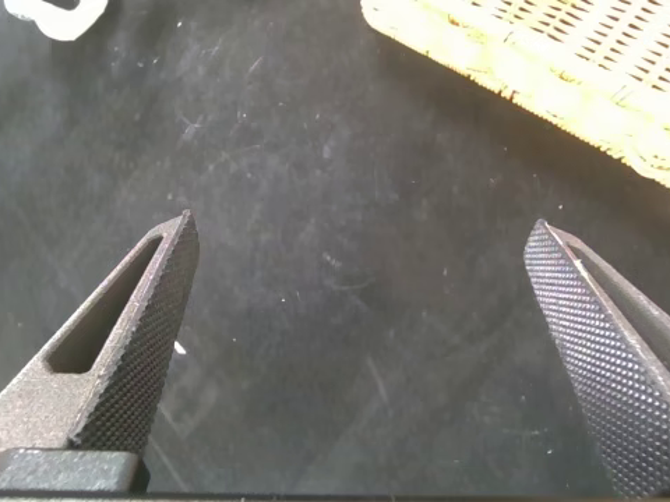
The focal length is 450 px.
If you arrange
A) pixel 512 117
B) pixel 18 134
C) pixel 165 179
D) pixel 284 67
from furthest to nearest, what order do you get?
1. pixel 18 134
2. pixel 165 179
3. pixel 284 67
4. pixel 512 117

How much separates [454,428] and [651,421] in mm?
190

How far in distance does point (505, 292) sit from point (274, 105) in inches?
8.15

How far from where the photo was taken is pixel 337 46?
32.3 cm

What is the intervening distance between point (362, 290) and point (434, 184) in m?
0.080

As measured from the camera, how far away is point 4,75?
0.459 meters

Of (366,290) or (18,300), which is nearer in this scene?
(366,290)

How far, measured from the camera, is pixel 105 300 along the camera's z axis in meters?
0.096

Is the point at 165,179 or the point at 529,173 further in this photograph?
the point at 165,179

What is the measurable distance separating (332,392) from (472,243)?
0.413 ft

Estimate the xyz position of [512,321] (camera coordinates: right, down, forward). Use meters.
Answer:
(0.099, 0.039, 0.253)

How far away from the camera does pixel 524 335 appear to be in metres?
0.250

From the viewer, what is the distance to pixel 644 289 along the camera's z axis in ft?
0.761

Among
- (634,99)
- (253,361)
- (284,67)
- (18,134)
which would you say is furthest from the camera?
(18,134)

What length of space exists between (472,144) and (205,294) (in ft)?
0.689

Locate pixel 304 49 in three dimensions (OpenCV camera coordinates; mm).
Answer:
(-22, -147, 332)

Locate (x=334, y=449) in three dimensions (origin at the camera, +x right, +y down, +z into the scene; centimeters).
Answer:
(0.0, 12.3, 27.9)

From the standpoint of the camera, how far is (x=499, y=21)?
0.209 m

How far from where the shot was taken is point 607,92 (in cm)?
18.9

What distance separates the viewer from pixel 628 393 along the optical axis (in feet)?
0.282

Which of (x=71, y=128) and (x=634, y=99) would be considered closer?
(x=634, y=99)

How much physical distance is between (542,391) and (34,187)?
45.1 cm

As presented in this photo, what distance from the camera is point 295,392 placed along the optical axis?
294 mm
